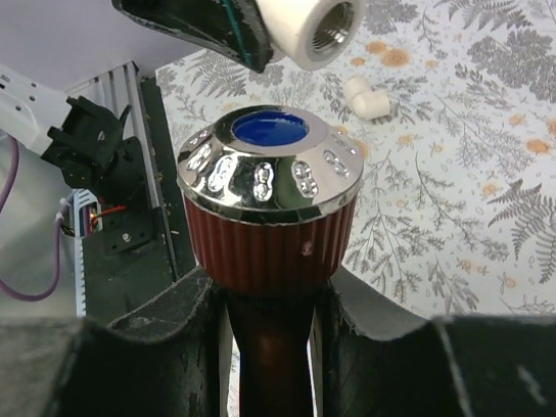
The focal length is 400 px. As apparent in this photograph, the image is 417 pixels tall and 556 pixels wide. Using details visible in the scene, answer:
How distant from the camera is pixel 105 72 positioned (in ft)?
2.46

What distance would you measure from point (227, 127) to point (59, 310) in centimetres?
51.0

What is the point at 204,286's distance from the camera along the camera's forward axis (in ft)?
0.32

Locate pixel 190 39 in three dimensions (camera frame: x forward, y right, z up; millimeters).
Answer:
(177, -39, 76)

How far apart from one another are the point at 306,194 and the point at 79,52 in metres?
0.78

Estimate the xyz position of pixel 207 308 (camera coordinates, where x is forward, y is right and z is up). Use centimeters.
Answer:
(8.8, -1.5, -2.2)

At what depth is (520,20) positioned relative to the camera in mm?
559

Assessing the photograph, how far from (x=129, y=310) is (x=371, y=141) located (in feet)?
1.19

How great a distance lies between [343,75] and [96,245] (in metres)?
0.42

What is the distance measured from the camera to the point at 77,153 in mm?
445

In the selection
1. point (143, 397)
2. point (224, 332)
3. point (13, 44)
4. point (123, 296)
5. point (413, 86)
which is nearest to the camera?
point (143, 397)

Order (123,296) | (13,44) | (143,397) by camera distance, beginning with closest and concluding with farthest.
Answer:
1. (143,397)
2. (123,296)
3. (13,44)

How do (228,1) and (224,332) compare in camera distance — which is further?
(228,1)

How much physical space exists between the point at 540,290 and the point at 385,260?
0.14 meters

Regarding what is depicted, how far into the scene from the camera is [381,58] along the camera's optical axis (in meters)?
0.59

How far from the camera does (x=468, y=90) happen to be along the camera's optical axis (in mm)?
518

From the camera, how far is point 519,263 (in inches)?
15.51

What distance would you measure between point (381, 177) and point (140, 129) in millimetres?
389

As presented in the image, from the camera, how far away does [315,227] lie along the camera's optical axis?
7.4 cm

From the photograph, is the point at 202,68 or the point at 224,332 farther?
the point at 202,68

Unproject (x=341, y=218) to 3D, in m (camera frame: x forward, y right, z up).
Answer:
(0.078, 0.012, -0.002)

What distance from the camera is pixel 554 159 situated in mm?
440

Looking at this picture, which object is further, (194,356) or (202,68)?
(202,68)
